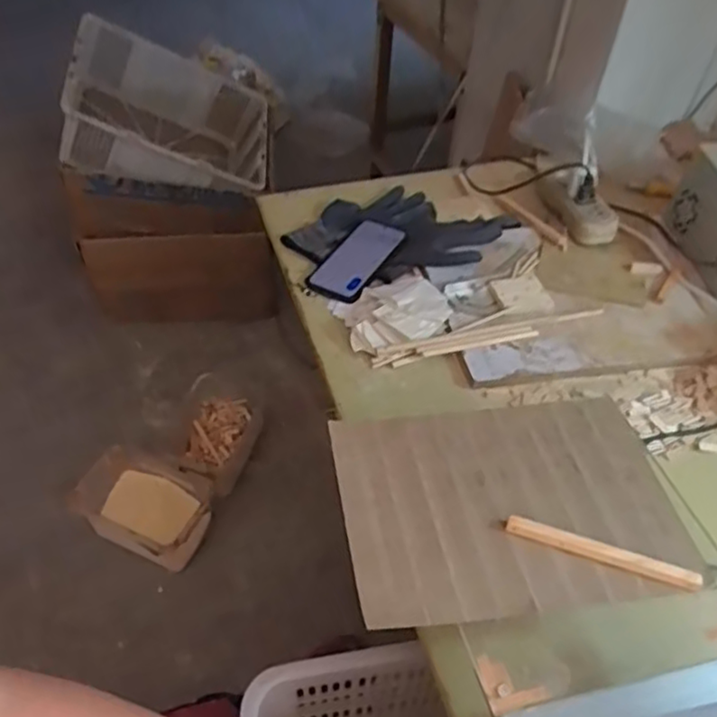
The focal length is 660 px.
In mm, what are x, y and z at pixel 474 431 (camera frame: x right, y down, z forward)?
(105, 69, 608)

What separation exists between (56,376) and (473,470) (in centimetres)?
155.9

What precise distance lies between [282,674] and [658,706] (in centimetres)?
33.7

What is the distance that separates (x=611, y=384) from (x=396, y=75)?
169.7 cm

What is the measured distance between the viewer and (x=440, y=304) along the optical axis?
83.6cm

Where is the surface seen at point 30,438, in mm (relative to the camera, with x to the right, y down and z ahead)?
(-848, 208, 1618)

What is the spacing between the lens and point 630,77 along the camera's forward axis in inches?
45.12

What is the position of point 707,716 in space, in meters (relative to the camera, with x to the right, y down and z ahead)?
(0.233, 0.241, 0.432)

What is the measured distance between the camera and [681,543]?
54.8 cm

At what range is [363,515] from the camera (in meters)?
0.536

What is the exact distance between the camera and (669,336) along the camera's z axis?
2.750 feet

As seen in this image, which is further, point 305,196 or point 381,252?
point 305,196

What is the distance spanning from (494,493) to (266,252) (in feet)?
4.210

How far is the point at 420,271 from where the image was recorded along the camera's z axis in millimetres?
910

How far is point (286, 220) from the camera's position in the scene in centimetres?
99.5

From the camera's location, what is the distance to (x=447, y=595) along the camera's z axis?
0.491 meters

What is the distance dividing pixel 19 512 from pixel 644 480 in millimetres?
1240

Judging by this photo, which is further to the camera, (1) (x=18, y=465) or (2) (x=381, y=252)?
(1) (x=18, y=465)

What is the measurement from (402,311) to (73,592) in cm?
96.7

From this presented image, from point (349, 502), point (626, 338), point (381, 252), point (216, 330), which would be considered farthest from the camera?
point (216, 330)

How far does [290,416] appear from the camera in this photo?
1501 millimetres

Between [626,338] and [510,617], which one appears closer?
[510,617]

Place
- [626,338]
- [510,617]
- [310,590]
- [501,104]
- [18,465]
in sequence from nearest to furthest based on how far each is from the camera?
[510,617] < [626,338] < [310,590] < [501,104] < [18,465]
